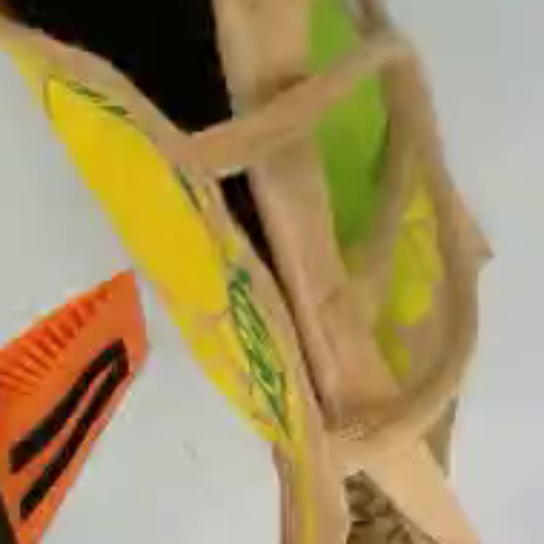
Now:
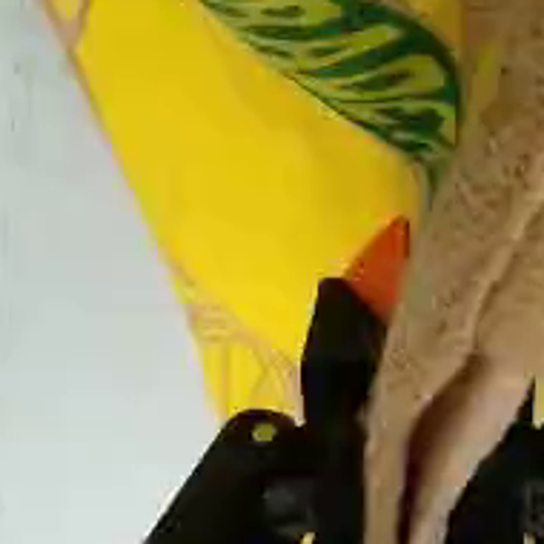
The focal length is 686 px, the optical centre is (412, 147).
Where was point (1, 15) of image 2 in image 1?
hidden
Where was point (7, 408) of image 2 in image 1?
[177, 374]
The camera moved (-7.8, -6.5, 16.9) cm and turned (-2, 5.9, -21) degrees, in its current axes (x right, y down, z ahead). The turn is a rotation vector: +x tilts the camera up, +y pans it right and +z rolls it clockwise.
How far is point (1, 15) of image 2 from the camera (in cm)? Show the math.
Same point in image 1: hidden, so can't triangulate
Depth by eye ≈ 30.5 cm
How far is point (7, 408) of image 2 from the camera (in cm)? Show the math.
Same point in image 1: (177, 374)
Lens distortion: small
Corrected for the turn = (177, 374) rotated by (2, -5.9, 21) degrees = (34, 243)
Parallax in y = 243 − 408 = -165 px
Pixels from centre = 243 − 147 = 96 px
Depth = (focal length × move down − pixels from centre × move ahead) ÷ parallax = (686 × (-6.5) − 96 × 16.9) ÷ (-165) = (-4459 − 1622.4) ÷ (-165) = -6081.4 ÷ (-165) = 36.9 cm
